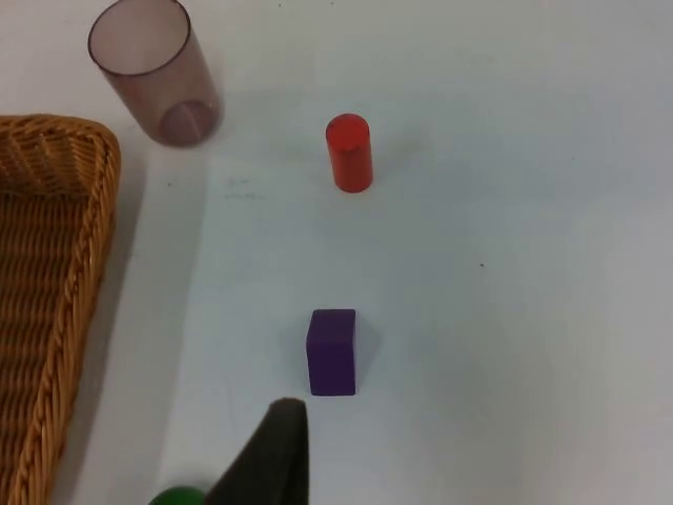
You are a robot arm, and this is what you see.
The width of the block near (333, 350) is 2.8 centimetres.
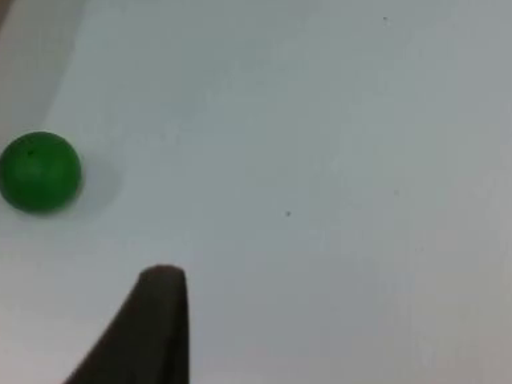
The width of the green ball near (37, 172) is 4.4 centimetres.
